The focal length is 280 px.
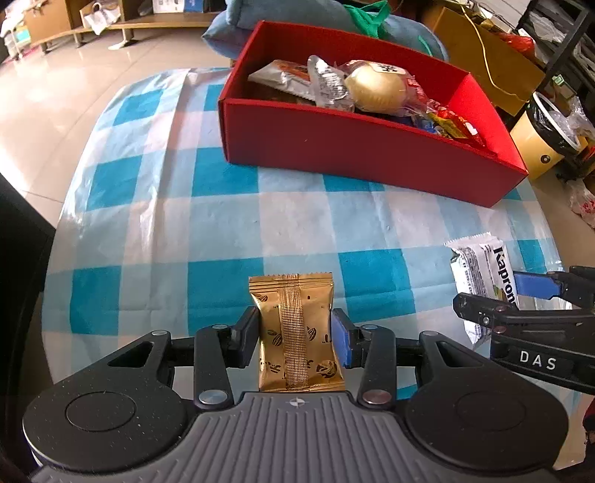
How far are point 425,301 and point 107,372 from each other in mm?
210

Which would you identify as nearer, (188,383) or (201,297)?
(188,383)

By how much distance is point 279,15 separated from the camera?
0.24 meters

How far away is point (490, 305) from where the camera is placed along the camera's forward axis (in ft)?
0.44

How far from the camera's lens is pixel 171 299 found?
0.18 m

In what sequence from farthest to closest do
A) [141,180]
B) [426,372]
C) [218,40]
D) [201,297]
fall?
1. [218,40]
2. [141,180]
3. [201,297]
4. [426,372]

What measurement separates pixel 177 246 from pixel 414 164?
19.9cm

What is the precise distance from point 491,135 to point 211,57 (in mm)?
845

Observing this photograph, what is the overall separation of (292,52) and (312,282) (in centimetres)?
28.5

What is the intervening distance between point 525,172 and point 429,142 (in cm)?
11.5

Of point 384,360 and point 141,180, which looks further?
point 141,180

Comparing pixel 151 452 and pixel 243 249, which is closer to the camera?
pixel 151 452

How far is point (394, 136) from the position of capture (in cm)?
18.5

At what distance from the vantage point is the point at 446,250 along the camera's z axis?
222 mm

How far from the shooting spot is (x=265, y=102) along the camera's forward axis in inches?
6.64

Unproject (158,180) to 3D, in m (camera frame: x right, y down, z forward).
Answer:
(-0.118, -0.060, 0.211)

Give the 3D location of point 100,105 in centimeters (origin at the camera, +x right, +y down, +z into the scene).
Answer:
(-58.3, -43.1, 58.3)

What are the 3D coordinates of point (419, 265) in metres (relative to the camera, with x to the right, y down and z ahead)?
(0.100, 0.011, 0.213)

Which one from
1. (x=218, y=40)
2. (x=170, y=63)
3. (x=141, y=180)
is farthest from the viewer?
(x=170, y=63)

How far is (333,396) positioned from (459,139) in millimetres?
278

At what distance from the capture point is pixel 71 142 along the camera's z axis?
1.705 ft

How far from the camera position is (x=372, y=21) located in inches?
11.52

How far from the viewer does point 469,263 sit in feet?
0.54
